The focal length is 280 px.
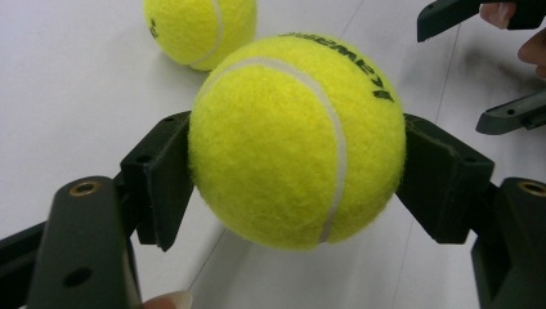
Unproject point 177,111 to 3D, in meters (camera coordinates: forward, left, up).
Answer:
(0.173, 0.059, 0.027)

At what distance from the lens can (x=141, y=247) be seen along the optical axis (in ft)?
0.436

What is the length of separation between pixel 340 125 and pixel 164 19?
125 millimetres

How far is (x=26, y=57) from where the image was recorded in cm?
17.6

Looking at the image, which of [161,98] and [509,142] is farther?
[509,142]

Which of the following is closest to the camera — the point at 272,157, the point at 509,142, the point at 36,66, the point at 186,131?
the point at 272,157

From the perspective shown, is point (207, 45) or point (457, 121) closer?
point (207, 45)

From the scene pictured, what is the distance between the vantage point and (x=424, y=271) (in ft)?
0.492

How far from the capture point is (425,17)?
0.191 meters

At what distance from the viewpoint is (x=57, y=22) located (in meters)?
0.194

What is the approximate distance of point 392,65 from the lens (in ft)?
0.748

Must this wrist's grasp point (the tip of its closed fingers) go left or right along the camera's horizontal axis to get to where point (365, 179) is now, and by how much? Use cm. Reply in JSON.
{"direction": "right", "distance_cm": 2.0}

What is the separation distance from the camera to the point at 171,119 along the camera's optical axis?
3.99 inches

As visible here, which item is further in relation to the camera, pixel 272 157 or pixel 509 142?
pixel 509 142

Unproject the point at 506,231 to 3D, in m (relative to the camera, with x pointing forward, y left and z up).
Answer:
(0.062, -0.053, -0.017)

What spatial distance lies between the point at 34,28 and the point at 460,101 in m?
0.315

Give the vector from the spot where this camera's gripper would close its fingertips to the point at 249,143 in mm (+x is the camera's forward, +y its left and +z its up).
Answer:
(-34, 11, -2)

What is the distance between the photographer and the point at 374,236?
15.5 cm

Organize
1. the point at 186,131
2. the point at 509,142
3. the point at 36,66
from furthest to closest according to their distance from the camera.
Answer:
the point at 509,142 > the point at 36,66 > the point at 186,131

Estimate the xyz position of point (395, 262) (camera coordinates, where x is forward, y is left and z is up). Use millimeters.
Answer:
(150, -66, -58)

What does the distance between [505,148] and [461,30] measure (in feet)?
0.444

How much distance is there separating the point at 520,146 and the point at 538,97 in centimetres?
8.4

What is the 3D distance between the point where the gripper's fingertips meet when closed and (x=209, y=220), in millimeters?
65

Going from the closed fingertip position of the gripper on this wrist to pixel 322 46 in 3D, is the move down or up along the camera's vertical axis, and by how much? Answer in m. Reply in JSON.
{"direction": "up", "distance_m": 0.026}

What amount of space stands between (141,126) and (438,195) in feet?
0.502

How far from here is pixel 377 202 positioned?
8.0 centimetres
